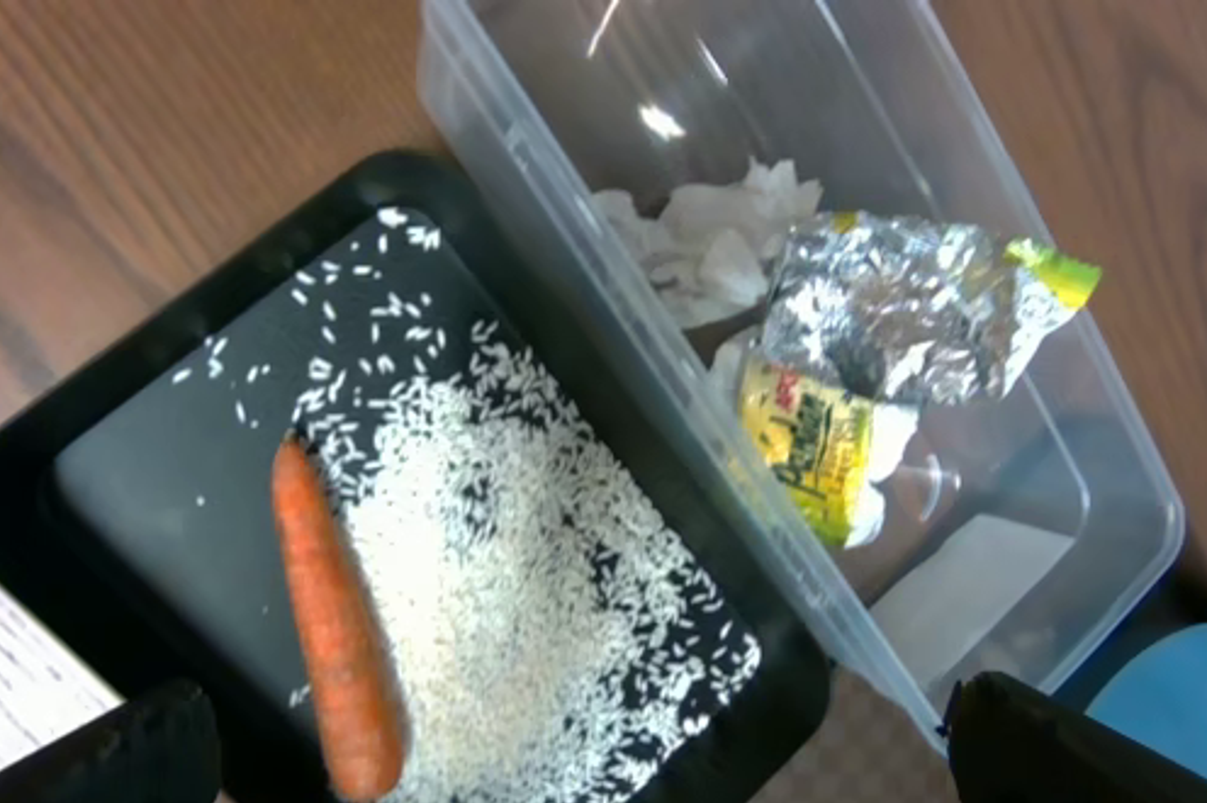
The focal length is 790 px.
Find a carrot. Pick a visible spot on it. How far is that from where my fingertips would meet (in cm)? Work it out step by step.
Where the fingertips would meet: at (569, 719), depth ≈ 9.5 cm
Carrot: at (334, 619), depth ≈ 27.2 cm
Ahead = object depth − fingertip depth = 27.2 − 9.5 = 17.7 cm
Right of the fingertips ≈ -8.3 cm
Down from the fingertips ≈ 2.8 cm
Total distance = √(ahead² + right² + down²) = √(17.7² + (-8.3)² + 2.8²) = 19.7 cm
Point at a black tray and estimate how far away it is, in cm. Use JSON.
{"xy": [37, 463], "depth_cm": 26.0}
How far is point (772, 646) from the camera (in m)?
0.346
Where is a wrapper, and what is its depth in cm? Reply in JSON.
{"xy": [828, 427], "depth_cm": 30.6}
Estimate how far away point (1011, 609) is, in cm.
30.7
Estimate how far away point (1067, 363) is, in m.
0.282
